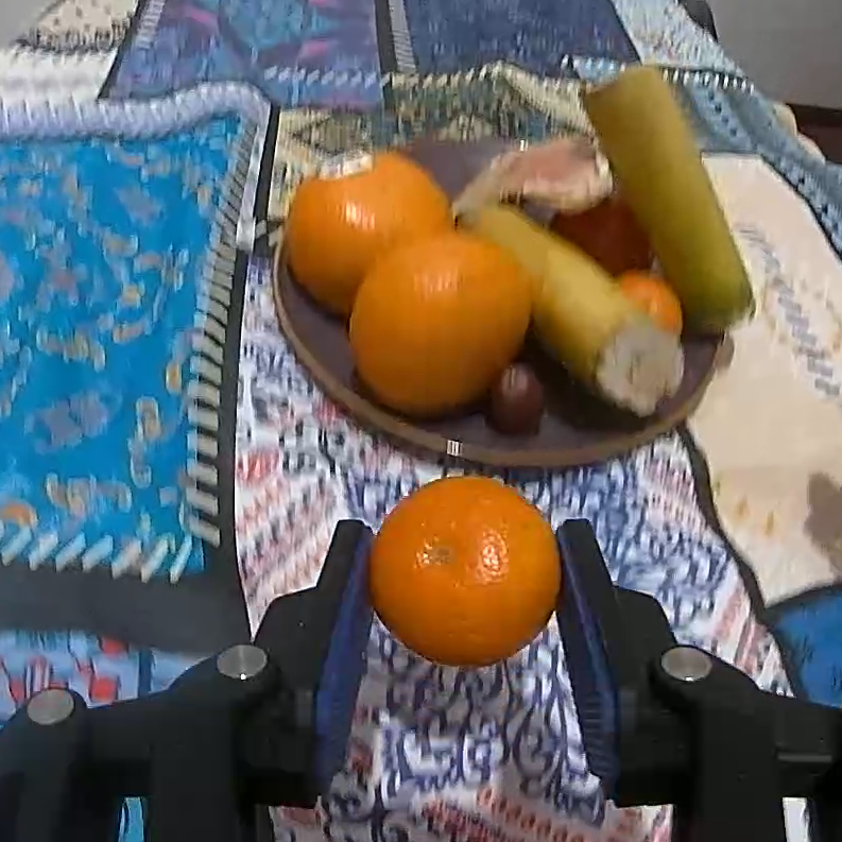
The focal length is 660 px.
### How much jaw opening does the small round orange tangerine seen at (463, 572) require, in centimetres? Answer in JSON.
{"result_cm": 3.2}

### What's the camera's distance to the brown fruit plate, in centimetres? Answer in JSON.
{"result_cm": 23.6}

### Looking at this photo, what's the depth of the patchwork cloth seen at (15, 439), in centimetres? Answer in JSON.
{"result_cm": 19.7}

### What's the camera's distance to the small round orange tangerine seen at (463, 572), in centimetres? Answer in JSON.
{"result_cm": 10.0}

